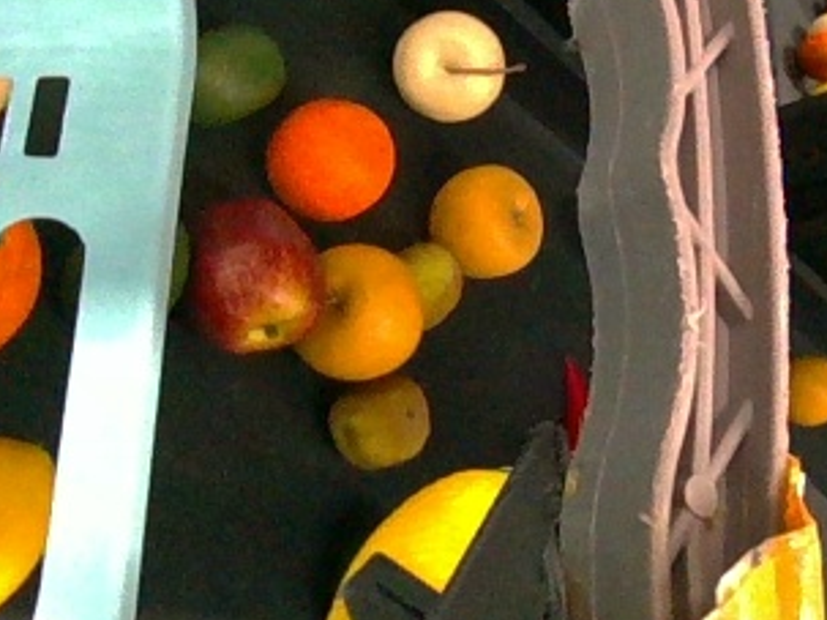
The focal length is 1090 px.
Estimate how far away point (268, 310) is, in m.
0.59
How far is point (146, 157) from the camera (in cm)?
27.4
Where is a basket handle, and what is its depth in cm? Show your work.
Location: (645, 88)
Edge pixels: (581, 221), (780, 210)
Span in pixels = sqrt((780 - 581)^2 + (221 - 210)^2) = 199 px
Actual span: about 1.6 cm
Depth = focal length * actual span / span in pixels = 1090 * 1.6 / 199 = 8.8 cm
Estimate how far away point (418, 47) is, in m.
0.80
